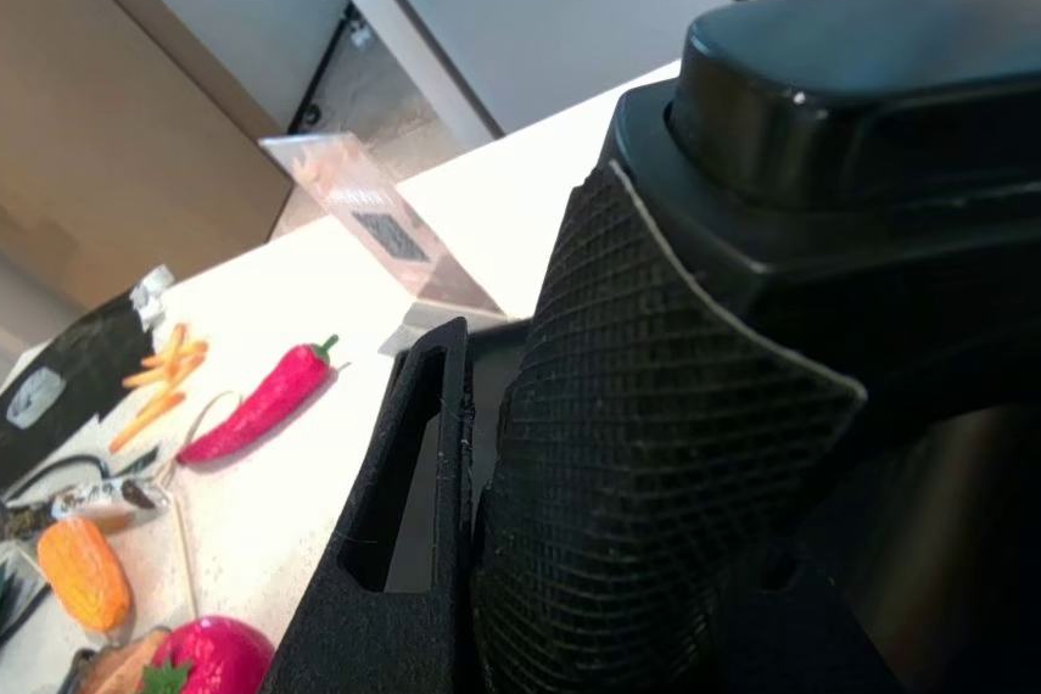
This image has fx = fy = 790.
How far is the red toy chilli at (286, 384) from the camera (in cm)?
62.4
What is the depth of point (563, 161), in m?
0.59
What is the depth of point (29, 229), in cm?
221.5
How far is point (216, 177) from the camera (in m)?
2.83
